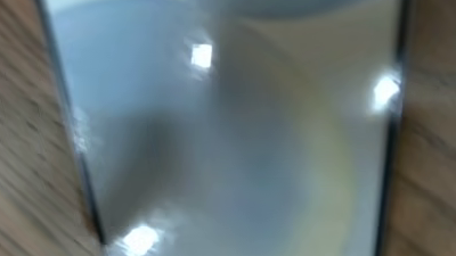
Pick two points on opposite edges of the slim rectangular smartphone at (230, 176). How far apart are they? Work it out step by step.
Actual size ~ 8.0 cm
Endpoints: (82, 176), (387, 176)
Apparent size = 387 - 82 = 305 px
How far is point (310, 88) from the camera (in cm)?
8.6
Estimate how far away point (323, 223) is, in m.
0.103
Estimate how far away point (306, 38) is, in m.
0.081
